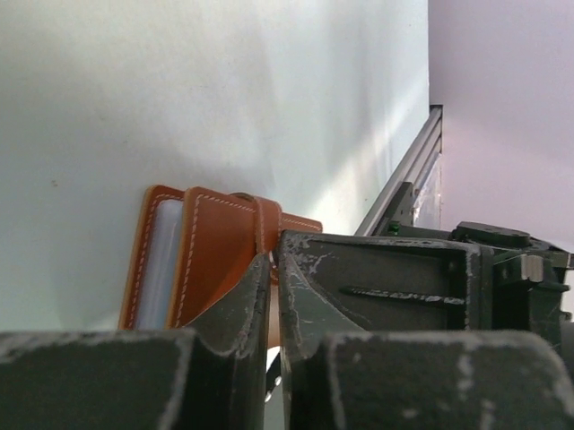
Given the spot at column 230, row 324 and the spot at column 13, row 288, return the one closer to the camera. Answer in a sentence.
The spot at column 230, row 324 sits closer.

Given the spot at column 377, row 100 and the spot at column 484, row 150, return the one closer to the camera. Answer in a sentence.
The spot at column 377, row 100 sits closer.

Given the spot at column 360, row 137 and the spot at column 156, row 19, return the one closer to the camera. Answer in a sentence.
The spot at column 156, row 19 sits closer.

Find the depth of the spot at column 258, row 229. Tell me briefly.
Around 166 mm.

